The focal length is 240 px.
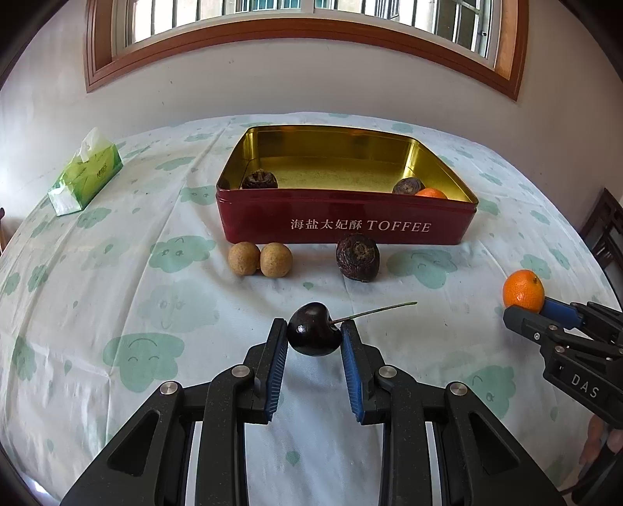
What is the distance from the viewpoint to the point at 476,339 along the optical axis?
14.4 centimetres

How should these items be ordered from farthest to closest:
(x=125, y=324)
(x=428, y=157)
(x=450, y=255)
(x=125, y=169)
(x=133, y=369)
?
(x=125, y=169)
(x=428, y=157)
(x=450, y=255)
(x=125, y=324)
(x=133, y=369)

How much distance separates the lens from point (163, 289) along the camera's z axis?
15.9 cm

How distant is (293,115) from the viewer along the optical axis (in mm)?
480

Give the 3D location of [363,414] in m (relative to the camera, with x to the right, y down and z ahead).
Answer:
(0.015, 0.045, 0.061)

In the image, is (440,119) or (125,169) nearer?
(125,169)

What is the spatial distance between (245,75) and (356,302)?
68.3cm

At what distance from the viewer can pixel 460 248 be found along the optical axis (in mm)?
210

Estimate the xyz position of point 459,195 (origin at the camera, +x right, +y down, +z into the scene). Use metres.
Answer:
(0.155, -0.072, 0.213)

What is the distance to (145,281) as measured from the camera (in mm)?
162

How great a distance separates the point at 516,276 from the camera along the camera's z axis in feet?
0.451

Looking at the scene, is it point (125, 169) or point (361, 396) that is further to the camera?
point (125, 169)

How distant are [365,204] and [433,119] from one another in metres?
0.703

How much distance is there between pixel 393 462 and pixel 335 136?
0.338 m

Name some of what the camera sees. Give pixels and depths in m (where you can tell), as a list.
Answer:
- dark cherry (314, 331): 0.106 m
- tissue pack (85, 173)
- orange (430, 192)
- cloud-print cloth (117, 311): 0.140 m
- red toffee tin (347, 221): 0.186 m
- wrinkled dark fruit (358, 256): 0.168 m

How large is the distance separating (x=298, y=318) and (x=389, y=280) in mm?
96

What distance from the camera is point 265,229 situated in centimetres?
18.6

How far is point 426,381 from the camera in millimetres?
125
